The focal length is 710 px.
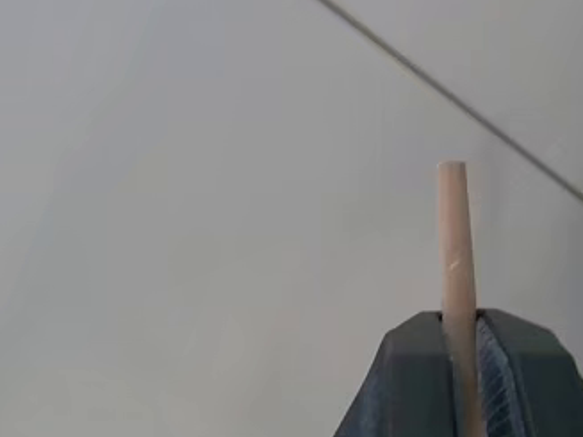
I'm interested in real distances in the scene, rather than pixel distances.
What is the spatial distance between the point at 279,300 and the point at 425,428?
6.2 cm

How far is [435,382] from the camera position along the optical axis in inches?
2.81

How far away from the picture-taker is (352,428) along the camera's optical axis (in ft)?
0.228

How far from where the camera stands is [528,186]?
13.2 centimetres

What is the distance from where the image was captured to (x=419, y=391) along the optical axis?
7.0 cm

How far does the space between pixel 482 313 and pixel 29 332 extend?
7.8cm

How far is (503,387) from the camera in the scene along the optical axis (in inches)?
2.87

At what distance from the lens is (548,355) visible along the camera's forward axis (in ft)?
0.241

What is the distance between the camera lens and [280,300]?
12.6cm

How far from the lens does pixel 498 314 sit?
3.71 inches

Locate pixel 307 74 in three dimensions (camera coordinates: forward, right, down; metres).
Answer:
(0.139, 0.003, -0.027)

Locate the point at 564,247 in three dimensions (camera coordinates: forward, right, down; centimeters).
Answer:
(12.9, 5.2, 0.5)

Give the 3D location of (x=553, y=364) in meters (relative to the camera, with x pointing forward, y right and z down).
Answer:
(0.072, 0.028, 0.016)

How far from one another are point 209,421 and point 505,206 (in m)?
0.067

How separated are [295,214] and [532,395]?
0.230 feet

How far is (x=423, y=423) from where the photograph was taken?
0.218ft
